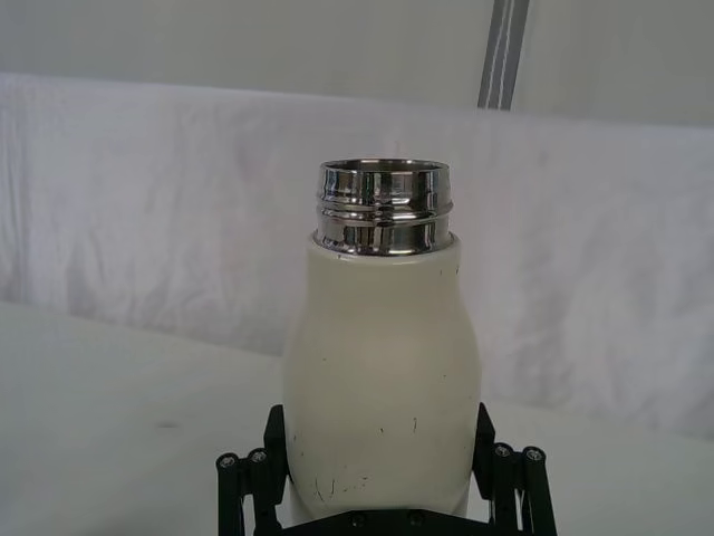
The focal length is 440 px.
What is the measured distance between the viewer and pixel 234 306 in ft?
1.967

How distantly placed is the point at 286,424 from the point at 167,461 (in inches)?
9.58

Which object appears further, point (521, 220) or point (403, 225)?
point (521, 220)

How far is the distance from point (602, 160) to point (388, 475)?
0.455 meters

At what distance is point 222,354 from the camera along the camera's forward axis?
0.522 m

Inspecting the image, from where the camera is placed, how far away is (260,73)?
0.770m

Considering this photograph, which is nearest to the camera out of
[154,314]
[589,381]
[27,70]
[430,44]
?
[589,381]

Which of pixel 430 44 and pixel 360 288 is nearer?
pixel 360 288

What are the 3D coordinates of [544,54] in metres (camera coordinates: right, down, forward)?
(0.277, -0.333, 0.657)

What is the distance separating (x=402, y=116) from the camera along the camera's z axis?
499 millimetres

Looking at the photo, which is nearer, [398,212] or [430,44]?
[398,212]

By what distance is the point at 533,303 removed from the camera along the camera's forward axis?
0.511 m

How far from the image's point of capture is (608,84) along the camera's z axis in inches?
25.51

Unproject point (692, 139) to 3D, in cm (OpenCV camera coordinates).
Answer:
(34.2, -14.0, 44.9)

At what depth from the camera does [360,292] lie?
12.4 cm

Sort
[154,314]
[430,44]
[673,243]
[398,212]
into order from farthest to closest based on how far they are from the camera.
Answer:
1. [430,44]
2. [154,314]
3. [673,243]
4. [398,212]

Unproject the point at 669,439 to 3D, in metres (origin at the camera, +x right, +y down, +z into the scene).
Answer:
(0.305, 0.162, 0.430)

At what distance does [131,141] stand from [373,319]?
22.80 inches

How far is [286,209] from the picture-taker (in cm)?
54.9

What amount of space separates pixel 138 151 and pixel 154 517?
464 mm

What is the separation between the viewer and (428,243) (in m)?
0.126

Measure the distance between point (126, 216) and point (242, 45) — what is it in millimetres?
379

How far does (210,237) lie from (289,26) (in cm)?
41.1
